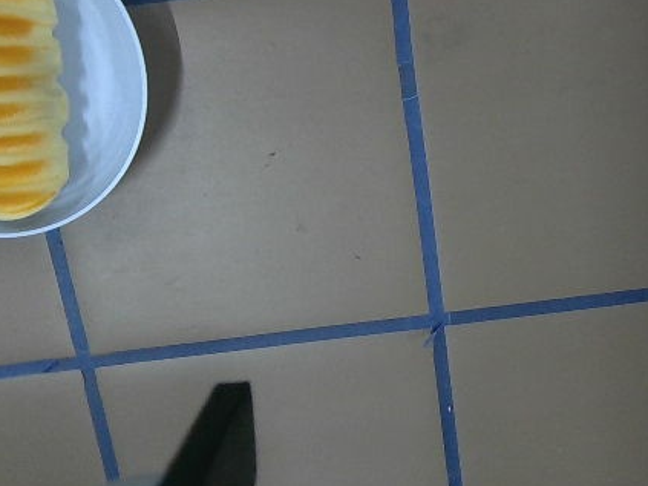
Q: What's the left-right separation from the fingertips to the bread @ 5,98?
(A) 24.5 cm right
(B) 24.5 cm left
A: B
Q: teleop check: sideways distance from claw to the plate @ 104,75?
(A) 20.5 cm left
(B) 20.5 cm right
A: A
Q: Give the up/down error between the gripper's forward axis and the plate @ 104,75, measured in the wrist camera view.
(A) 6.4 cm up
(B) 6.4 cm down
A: A
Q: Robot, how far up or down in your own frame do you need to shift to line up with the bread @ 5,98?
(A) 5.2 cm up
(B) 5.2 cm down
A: A
